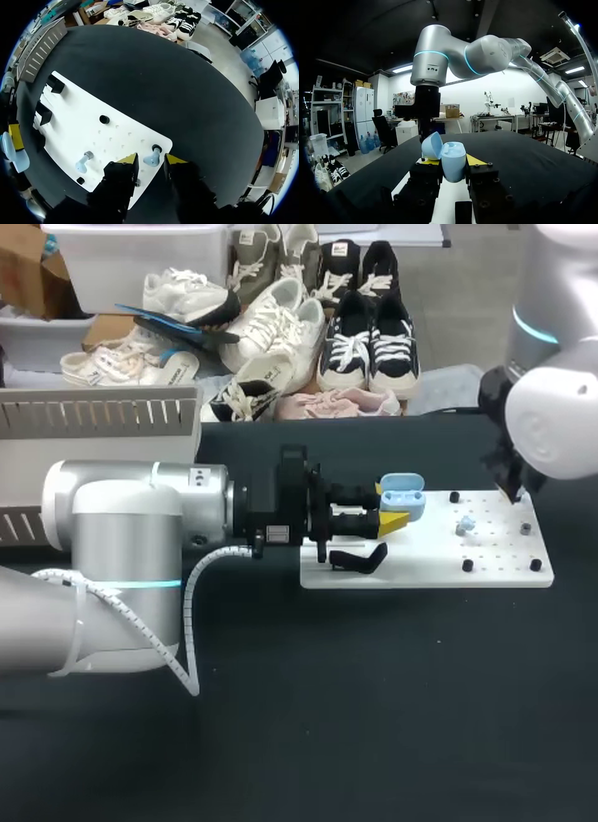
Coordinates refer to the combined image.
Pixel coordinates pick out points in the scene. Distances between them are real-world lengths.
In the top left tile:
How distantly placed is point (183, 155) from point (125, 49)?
0.209 m

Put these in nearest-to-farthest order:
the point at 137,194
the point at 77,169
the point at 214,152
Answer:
1. the point at 77,169
2. the point at 137,194
3. the point at 214,152

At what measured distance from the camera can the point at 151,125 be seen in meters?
0.141

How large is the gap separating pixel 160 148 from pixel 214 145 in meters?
0.109

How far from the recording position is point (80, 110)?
0.124m

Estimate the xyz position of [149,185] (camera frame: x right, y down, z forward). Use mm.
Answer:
(-4, 108, 130)

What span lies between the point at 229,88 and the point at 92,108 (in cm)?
27.3

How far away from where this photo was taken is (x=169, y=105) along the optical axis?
0.478ft

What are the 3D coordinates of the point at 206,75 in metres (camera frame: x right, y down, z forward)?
(0.109, -0.084, 0.160)

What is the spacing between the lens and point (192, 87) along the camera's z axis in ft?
0.502

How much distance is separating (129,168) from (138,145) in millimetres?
54

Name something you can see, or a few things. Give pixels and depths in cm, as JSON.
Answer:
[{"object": "black peg", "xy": [104, 119], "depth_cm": 11.8}]

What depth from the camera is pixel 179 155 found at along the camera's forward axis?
14.0 centimetres

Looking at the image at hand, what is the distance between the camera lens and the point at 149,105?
14.3 cm

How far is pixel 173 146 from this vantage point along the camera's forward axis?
0.140 meters

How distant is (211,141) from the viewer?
0.485 ft

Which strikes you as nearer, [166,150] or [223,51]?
[166,150]

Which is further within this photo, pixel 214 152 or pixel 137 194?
pixel 214 152
